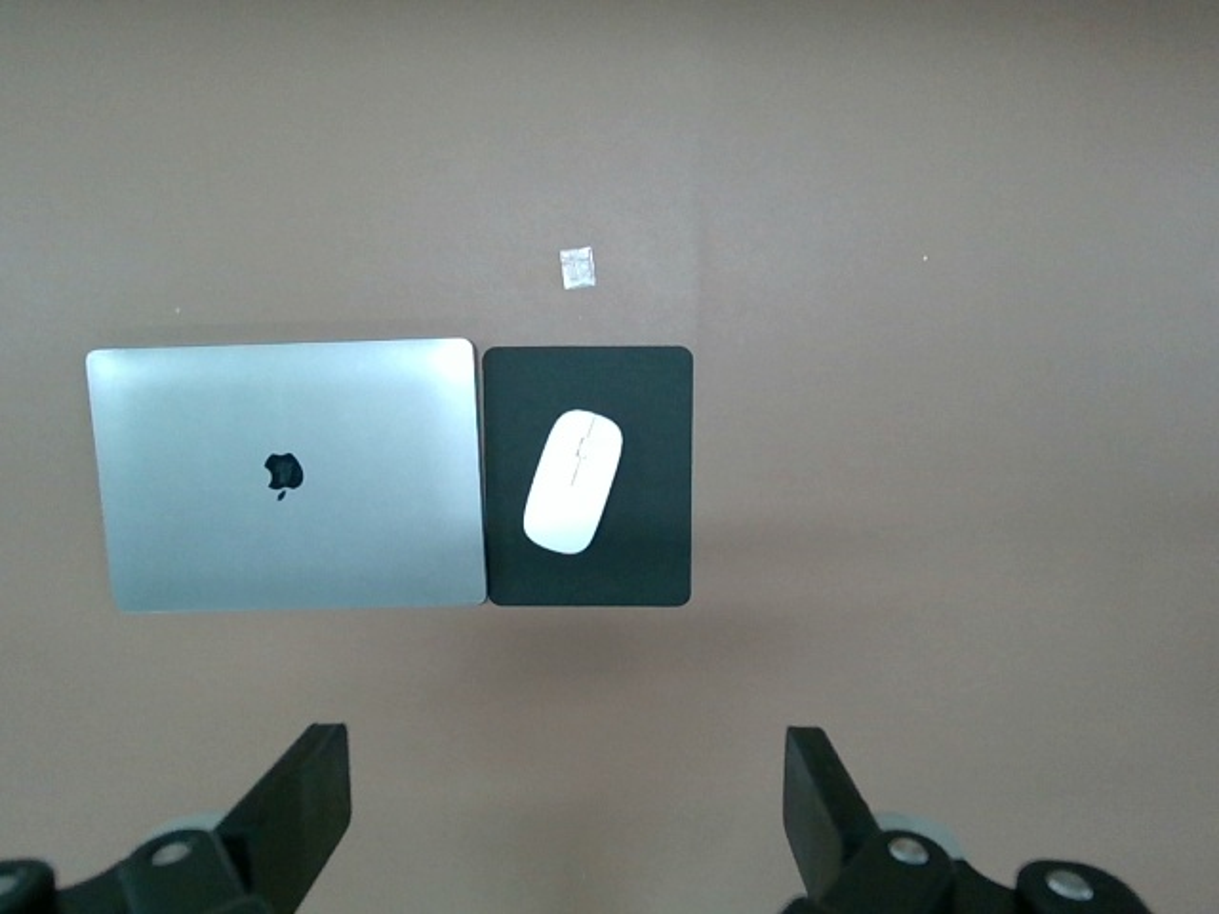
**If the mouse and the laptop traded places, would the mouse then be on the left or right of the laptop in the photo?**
left

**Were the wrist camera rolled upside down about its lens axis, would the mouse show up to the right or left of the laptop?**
left

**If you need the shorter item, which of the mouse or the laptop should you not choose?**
the laptop

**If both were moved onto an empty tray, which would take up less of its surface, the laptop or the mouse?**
the mouse

